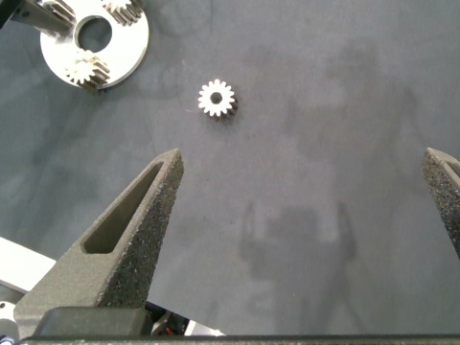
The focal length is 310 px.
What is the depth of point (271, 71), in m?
0.38
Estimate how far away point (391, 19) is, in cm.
37.7
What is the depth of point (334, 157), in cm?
36.8
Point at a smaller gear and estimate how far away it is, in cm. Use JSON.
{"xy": [87, 72], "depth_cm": 36.9}
